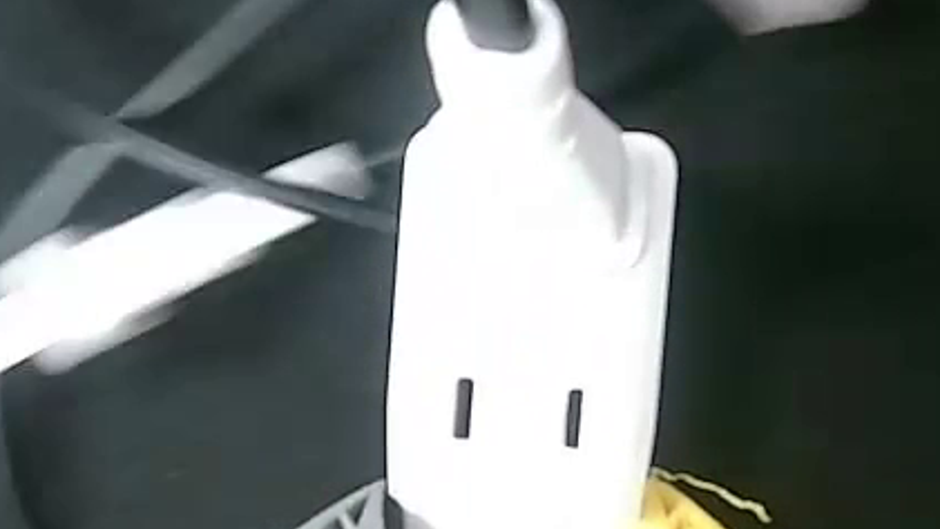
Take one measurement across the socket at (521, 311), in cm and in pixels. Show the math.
Physical span ≈ 2.8 cm
Opposite edges: (393, 302), (661, 321)
Span in pixels = √((661 - 393)² + (321 - 302)²) = 269 px
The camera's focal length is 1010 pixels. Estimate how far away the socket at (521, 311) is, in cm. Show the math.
Distance from the camera = focal length × physical span / span in pixels = 1010 × 2.8 / 269 = 10.5 cm
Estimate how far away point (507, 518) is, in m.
0.110
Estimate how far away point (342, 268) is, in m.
0.140
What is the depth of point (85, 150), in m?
0.147
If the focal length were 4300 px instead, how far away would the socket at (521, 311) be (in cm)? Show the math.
Distance from the camera = focal length × physical span / span in pixels = 4300 × 2.8 / 269 = 44.8 cm
